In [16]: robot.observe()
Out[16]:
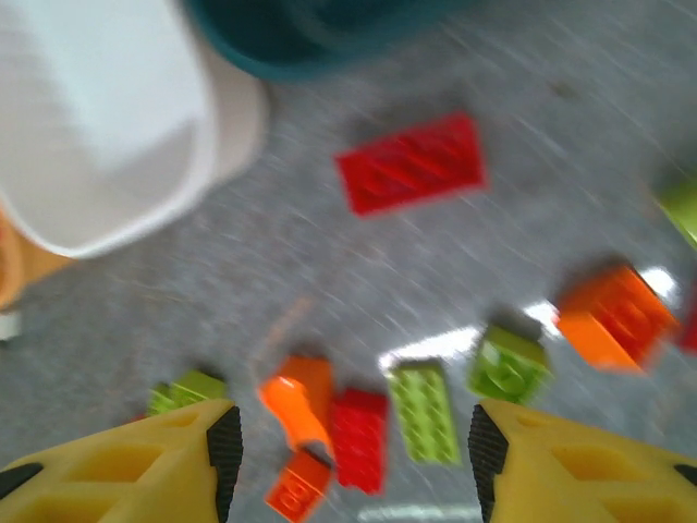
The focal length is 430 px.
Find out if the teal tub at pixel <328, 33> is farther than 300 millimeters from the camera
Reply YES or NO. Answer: NO
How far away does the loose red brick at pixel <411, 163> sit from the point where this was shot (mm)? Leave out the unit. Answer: 195
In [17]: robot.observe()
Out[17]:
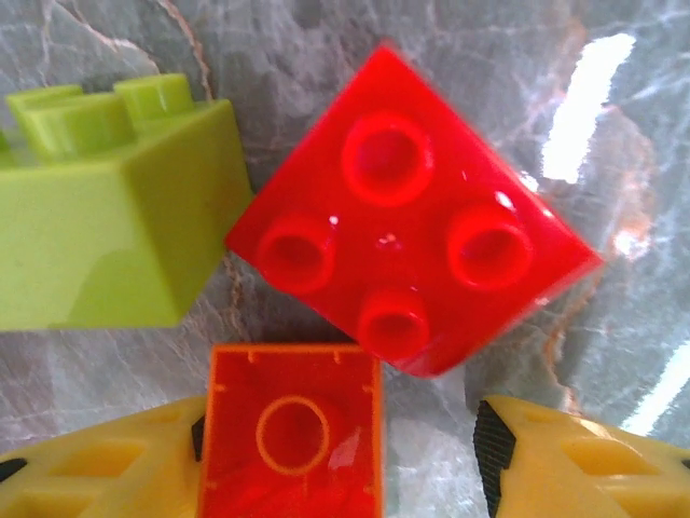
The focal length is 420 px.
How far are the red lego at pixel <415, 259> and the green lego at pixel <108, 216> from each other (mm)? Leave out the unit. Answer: 34
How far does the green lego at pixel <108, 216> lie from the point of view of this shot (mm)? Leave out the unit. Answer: 39
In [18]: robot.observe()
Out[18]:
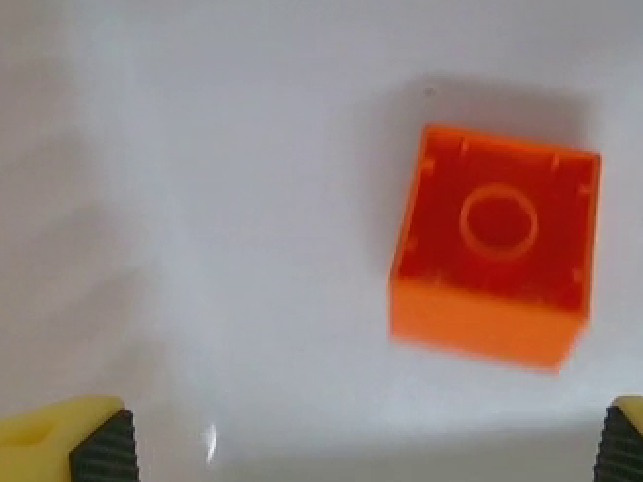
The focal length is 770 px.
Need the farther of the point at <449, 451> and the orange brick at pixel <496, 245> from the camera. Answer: point at <449, 451>
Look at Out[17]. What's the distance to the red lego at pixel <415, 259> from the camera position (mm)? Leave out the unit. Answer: 53
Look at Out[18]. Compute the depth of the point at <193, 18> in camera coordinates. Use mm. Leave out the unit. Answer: 151
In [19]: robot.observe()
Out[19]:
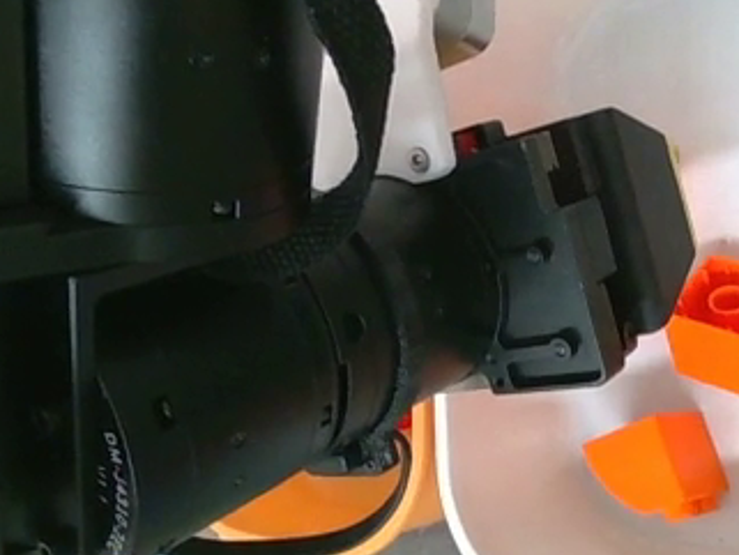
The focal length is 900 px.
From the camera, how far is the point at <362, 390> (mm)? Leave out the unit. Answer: 176
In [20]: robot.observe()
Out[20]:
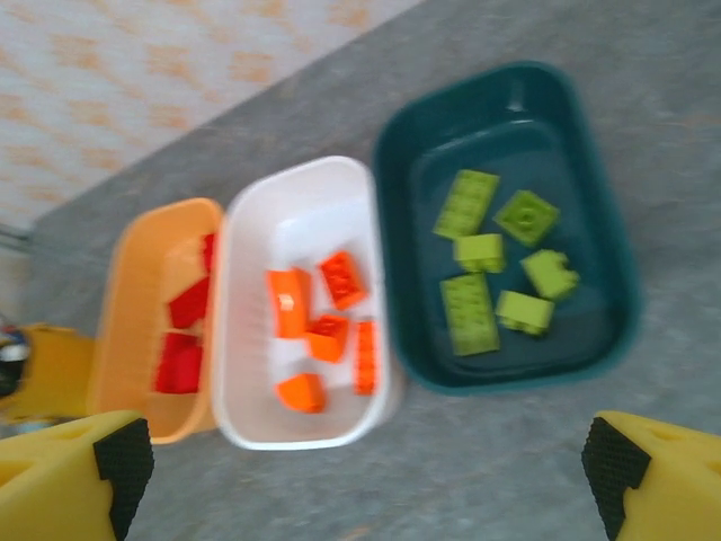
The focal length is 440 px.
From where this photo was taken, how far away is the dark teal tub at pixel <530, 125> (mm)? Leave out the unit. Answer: 381
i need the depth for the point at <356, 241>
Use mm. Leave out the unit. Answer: 434
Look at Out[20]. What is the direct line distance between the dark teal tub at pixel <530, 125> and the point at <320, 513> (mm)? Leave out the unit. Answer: 381
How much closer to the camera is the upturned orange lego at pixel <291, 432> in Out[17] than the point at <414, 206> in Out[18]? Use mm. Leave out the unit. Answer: 60
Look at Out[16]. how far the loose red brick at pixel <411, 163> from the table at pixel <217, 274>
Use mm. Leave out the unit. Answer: 157
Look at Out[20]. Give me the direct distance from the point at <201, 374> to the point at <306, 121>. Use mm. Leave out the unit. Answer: 306
